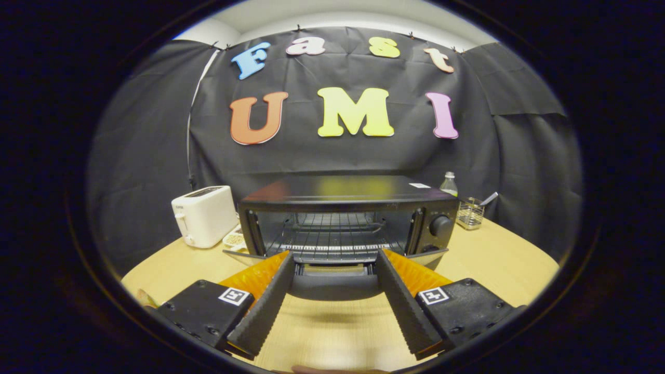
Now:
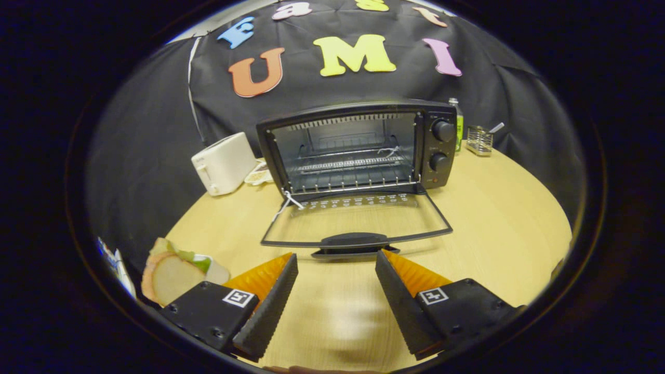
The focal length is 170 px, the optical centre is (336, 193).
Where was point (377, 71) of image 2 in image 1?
[375, 135]
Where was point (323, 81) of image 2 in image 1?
[319, 141]
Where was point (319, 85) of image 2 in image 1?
[314, 145]
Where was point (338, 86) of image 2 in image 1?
[334, 149]
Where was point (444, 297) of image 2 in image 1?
on the gripper
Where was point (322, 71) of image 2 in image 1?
[319, 130]
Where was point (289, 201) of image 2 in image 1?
hidden
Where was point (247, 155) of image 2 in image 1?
[229, 212]
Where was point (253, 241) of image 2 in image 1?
hidden
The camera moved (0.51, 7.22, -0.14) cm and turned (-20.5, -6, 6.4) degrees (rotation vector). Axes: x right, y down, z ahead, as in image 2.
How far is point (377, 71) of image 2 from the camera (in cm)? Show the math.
In image 1: (375, 135)
Lens distortion: too large to triangulate
Depth by eye: about 52.3 cm
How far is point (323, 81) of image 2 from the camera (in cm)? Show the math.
In image 1: (319, 141)
Lens distortion: too large to triangulate
Depth by eye: about 56.7 cm
